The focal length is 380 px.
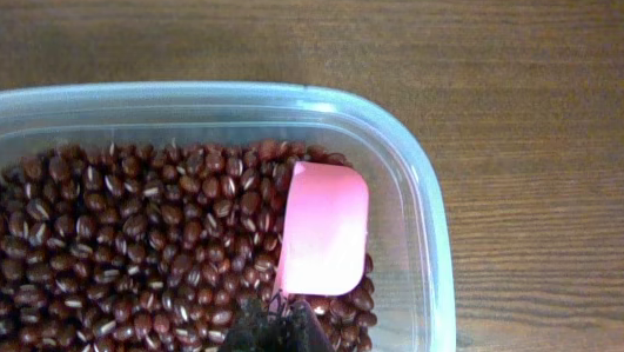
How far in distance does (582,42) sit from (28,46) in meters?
0.302

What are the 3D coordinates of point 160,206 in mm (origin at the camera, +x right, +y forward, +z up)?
(-53, 130, -11)

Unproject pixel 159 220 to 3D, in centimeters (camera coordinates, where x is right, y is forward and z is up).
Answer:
(-5.4, 13.0, -1.6)

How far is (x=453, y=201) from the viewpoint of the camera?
0.205 meters

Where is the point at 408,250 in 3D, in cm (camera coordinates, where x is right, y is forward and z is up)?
(4.8, 19.5, -3.7)

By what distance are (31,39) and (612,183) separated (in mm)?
316

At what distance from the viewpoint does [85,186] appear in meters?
0.122

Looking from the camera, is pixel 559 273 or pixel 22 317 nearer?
pixel 22 317

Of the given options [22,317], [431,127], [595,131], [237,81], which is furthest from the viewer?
[595,131]

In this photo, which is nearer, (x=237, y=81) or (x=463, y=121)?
(x=237, y=81)

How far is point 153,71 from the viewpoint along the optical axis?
0.181 m

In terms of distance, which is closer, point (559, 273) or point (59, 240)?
point (59, 240)

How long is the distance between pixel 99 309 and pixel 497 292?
0.187m

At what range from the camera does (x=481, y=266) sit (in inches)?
8.02

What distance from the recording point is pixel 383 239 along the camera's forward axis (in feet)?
0.635

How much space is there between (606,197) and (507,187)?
0.062m

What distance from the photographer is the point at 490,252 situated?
20.6 cm

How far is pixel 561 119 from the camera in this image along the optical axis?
0.227 m

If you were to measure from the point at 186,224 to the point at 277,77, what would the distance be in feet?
0.313

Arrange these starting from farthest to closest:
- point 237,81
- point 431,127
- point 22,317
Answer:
point 431,127
point 237,81
point 22,317

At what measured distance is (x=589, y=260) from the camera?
0.218 meters

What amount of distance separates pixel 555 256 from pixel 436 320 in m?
0.134

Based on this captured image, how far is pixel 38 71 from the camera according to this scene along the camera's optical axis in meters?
0.169
